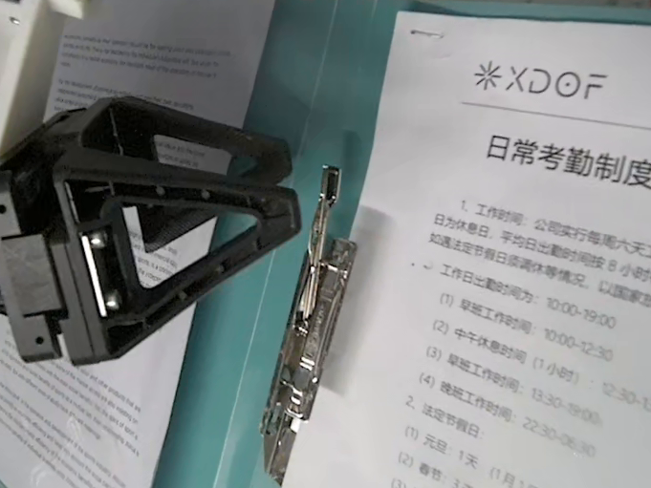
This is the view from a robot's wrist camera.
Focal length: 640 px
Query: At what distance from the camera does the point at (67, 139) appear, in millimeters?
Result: 219 mm
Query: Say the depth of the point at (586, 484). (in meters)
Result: 0.229 m
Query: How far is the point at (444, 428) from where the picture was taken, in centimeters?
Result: 25.4 cm
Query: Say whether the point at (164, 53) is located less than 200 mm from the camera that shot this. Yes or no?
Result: no
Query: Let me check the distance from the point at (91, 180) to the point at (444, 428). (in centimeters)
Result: 15.5 cm
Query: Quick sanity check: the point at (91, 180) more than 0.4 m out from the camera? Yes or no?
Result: no
